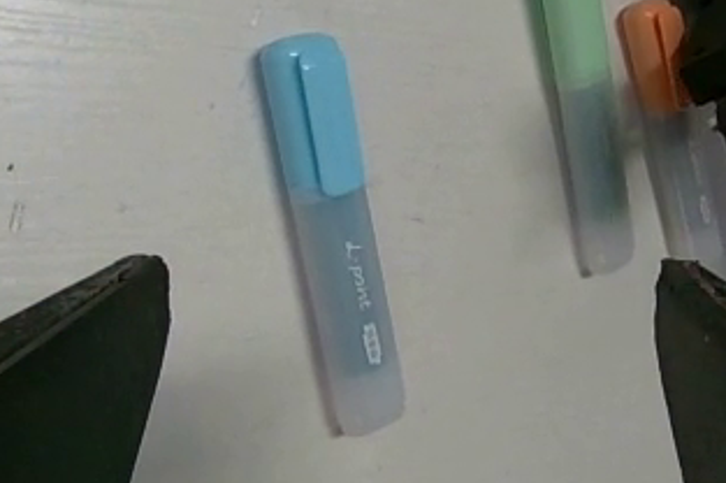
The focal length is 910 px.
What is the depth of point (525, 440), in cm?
33.3
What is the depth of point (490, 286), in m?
0.318
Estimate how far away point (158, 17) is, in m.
0.236
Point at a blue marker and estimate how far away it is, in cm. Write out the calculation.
Pixel: (305, 73)
Opposite edges: (296, 35), (375, 427)
Apparent size = sqrt((375 - 296)**2 + (427 - 35)**2) = 400 px
True size ~ 11.8 cm
Distance = focal length * true size / apparent size = 910 * 11.8 / 400 = 26.8 cm
